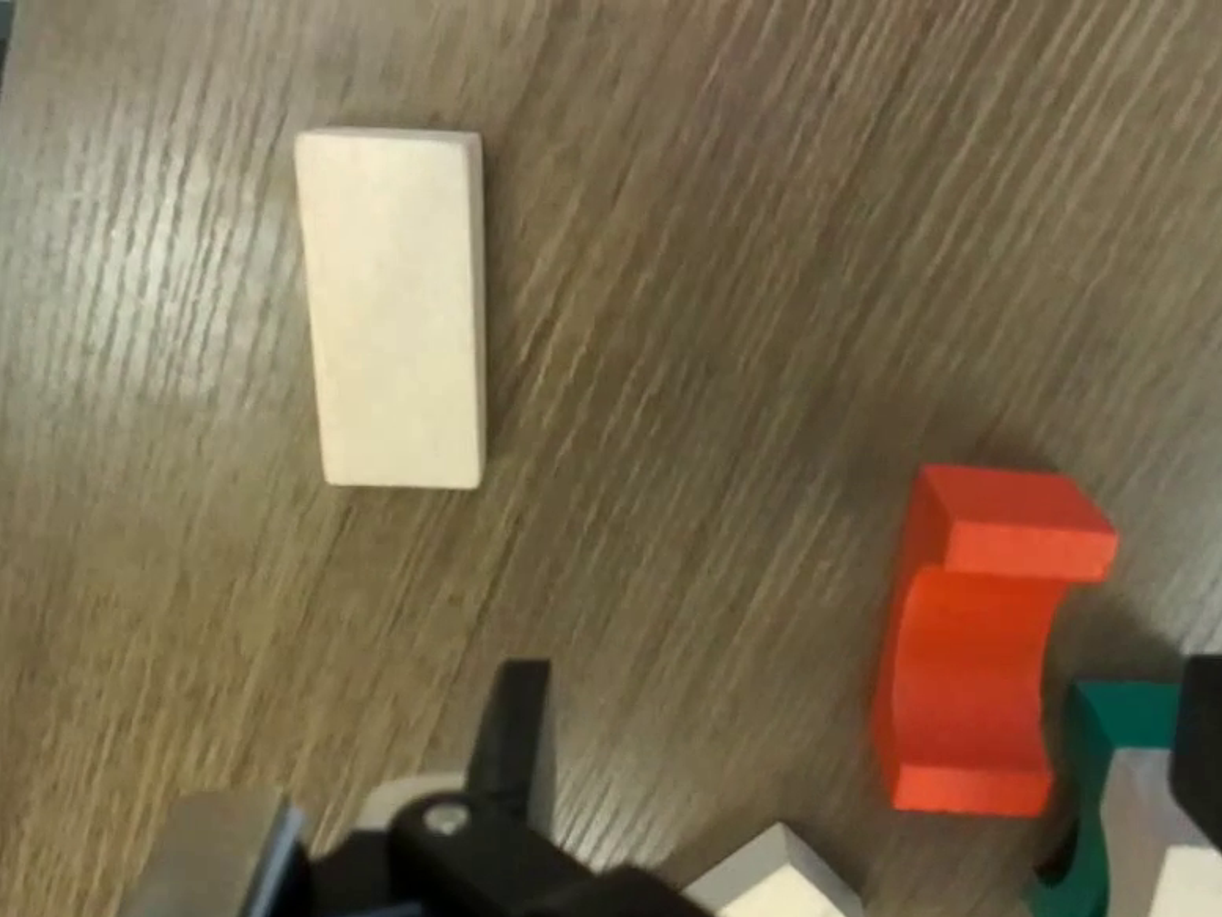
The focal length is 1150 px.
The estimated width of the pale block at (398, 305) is 2.9 cm.
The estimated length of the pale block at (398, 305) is 6.0 cm.
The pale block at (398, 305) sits 19.4 cm from the camera.
